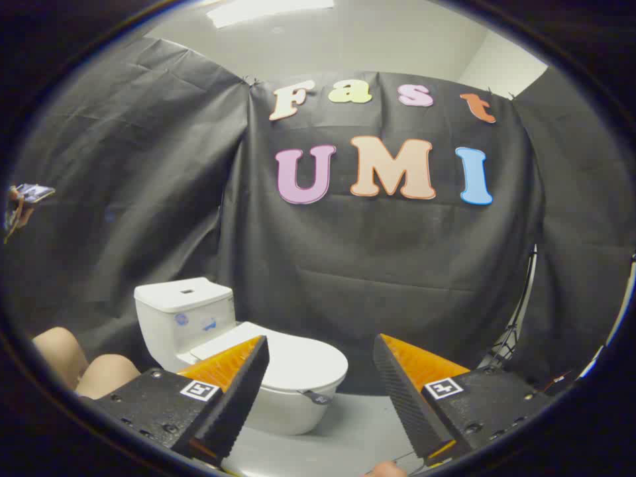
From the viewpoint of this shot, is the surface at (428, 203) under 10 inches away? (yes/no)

No.

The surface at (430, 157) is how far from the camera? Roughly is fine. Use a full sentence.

The camera is separated from the surface at (430, 157) by 72 centimeters.

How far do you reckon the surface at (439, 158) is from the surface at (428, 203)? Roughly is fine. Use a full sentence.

Between the surface at (439, 158) and the surface at (428, 203), the distance is 24 centimeters.

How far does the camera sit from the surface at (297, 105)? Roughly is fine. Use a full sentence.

The surface at (297, 105) is at a depth of 86 centimeters.

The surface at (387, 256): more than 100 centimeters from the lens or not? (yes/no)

No.

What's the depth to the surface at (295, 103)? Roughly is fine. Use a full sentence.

The distance from the camera to the surface at (295, 103) is 86 centimeters.

